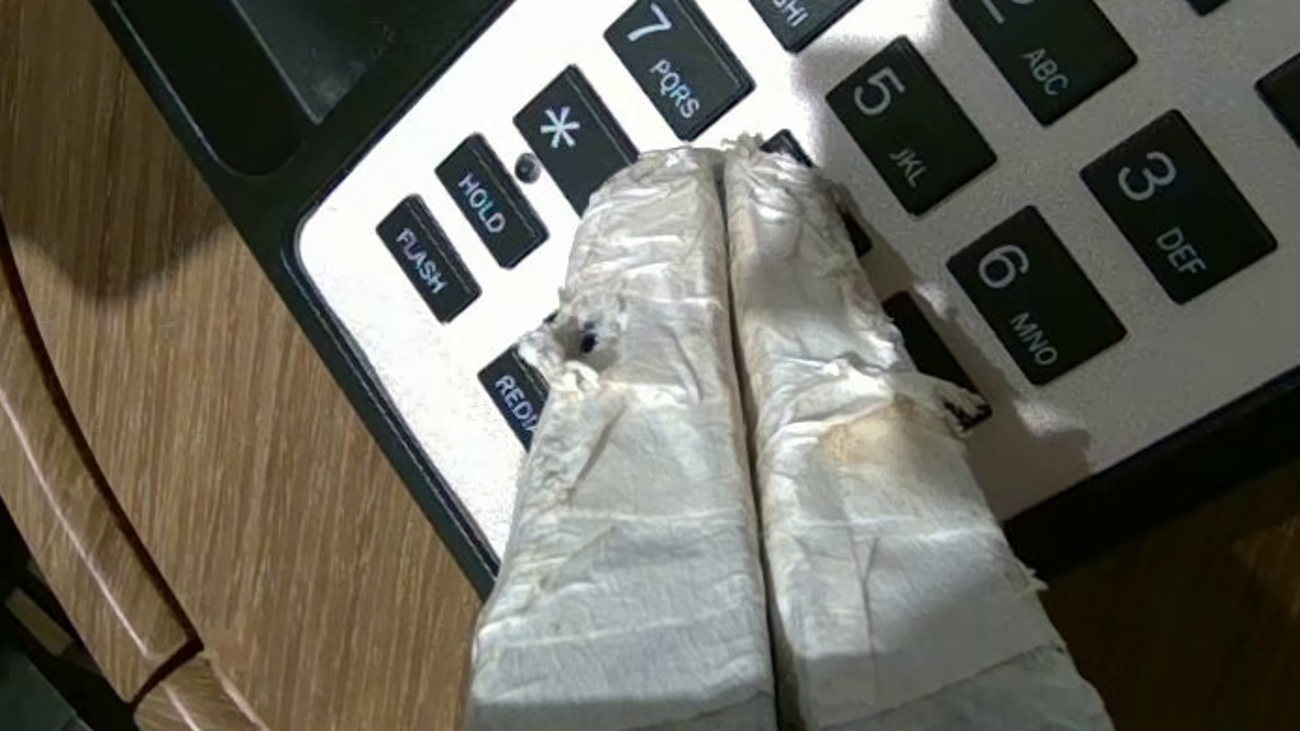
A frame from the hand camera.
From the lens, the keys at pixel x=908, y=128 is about 11 cm away.
